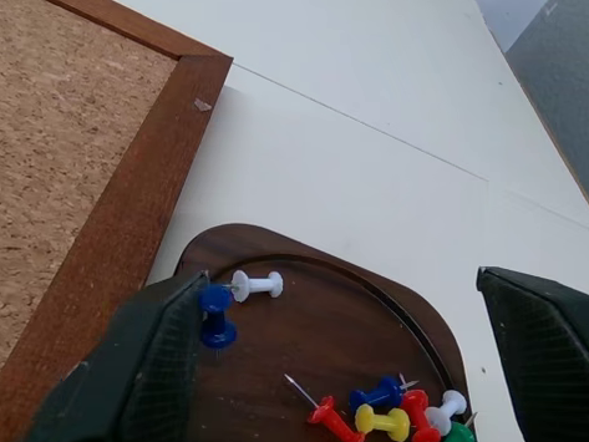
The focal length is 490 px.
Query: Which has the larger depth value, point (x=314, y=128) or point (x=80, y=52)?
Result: Point (x=314, y=128)
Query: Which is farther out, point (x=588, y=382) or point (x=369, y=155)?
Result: Point (x=369, y=155)
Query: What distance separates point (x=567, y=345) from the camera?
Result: About 2.7 inches
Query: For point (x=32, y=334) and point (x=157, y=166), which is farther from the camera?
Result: Point (x=157, y=166)
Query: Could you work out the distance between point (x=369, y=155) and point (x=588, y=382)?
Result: About 7.0 inches
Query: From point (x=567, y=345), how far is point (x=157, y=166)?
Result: About 4.5 inches
